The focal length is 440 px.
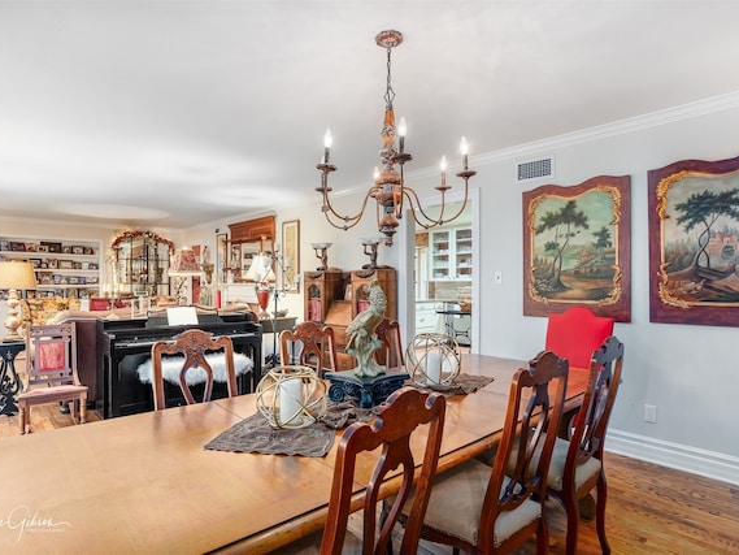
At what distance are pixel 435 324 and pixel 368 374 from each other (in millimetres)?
6280

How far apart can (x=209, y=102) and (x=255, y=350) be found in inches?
88.6

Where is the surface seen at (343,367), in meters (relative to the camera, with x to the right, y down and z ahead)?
(-0.30, 1.03, 5.00)

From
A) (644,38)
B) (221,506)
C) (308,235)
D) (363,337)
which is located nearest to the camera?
(221,506)

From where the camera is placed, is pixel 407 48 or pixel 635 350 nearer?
pixel 407 48

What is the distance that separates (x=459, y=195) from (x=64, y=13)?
131 inches

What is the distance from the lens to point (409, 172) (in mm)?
4621

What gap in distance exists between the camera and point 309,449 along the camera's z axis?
1.30 m

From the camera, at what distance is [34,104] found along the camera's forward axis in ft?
9.07

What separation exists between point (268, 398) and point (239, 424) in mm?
449

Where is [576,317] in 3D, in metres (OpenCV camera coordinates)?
(1.38, 0.27, 2.96)

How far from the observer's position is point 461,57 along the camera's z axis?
2.25m

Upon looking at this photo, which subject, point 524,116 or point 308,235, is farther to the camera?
point 308,235

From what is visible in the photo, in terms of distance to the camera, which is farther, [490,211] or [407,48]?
[490,211]

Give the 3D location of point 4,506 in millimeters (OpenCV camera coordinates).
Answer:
(-815, 510, 946)

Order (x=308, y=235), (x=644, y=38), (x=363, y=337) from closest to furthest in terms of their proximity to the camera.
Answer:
(x=363, y=337), (x=644, y=38), (x=308, y=235)

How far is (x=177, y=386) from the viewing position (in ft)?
12.7

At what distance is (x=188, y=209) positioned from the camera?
677 cm

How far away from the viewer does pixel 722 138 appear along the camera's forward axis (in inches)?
114

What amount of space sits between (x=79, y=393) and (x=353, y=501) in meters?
3.41

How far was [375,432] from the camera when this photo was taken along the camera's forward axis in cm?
89

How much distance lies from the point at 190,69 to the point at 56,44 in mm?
609

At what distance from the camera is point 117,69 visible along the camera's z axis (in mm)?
2322
